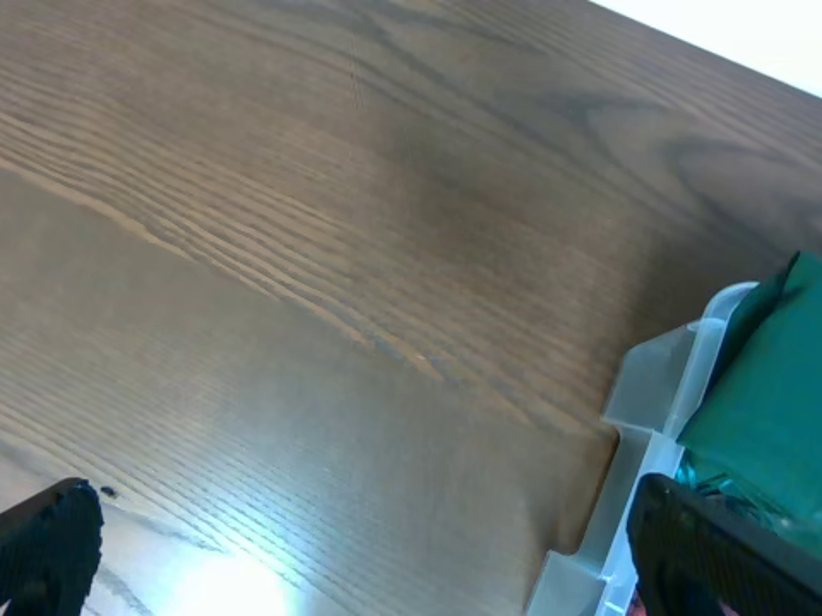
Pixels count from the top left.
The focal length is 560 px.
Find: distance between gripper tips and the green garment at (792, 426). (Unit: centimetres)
about 29.8 centimetres

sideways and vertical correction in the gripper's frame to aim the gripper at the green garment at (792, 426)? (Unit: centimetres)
right 22.8 centimetres / down 10.8 centimetres

